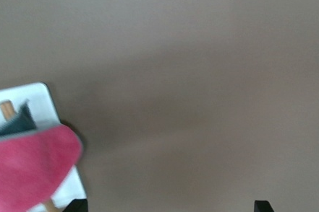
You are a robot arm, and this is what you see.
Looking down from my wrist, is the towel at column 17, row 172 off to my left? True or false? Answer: True
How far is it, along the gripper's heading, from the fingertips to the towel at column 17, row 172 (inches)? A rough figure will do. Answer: ~9 inches
